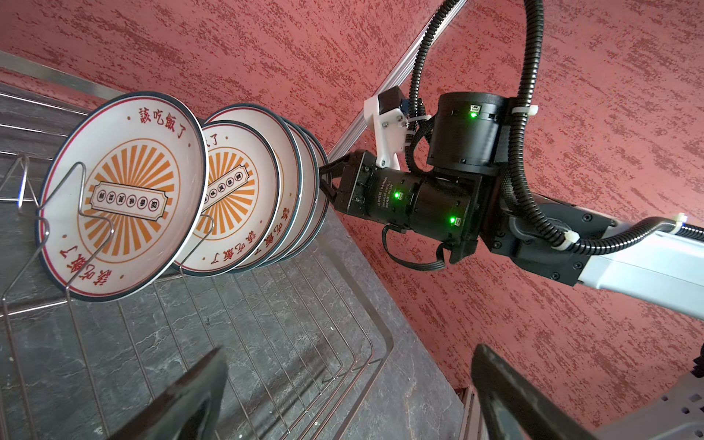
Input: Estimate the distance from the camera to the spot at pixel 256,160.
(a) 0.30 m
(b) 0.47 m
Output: (a) 0.30 m
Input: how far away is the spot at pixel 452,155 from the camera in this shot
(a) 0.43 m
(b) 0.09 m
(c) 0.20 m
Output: (c) 0.20 m
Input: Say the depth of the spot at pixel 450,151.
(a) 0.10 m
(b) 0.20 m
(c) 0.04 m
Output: (b) 0.20 m
